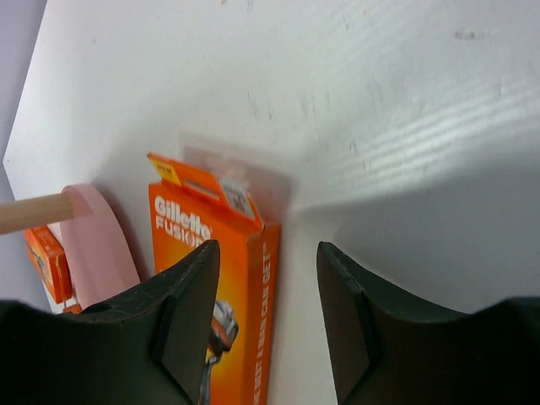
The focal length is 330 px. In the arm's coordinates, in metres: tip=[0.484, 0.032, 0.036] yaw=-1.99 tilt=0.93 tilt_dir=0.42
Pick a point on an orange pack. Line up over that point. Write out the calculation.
Orange pack: at (197, 207)
Where the gripper would land: (300, 227)
Gap right in the picture ≈ -0.056 m
Gap up in the picture ≈ 0.002 m
Picture right, in the arm's axes = (cos(yaw), sin(yaw)) = (cos(-1.99), sin(-1.99)) = (-0.407, -0.913)
Picture up, in the arm's axes = (-sin(yaw), cos(yaw)) = (0.913, -0.407)
Move = gap right * picture right + gap up * picture up = -0.056 * (-0.407, -0.913) + 0.002 * (0.913, -0.407) = (0.025, 0.050) m
Goal = tip + move = (0.484, 0.032) + (0.025, 0.050) = (0.509, 0.082) m
Length of the move = sqrt(0.025^2 + 0.050^2) = 0.056 m
Lined up before the move (within 0.02 m)? 0.056 >= 0.02, so no
